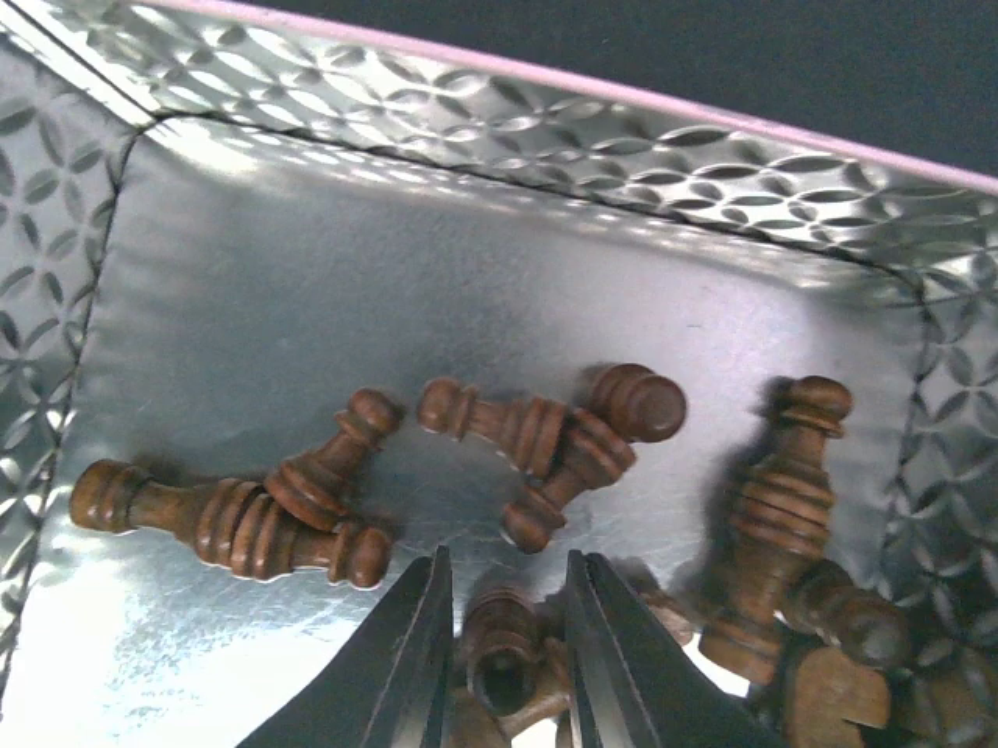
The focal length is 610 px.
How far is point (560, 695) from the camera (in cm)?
11.0
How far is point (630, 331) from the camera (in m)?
0.126
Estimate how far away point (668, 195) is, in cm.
11.3
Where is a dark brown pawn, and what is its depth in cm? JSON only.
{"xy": [230, 521], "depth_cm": 10.8}
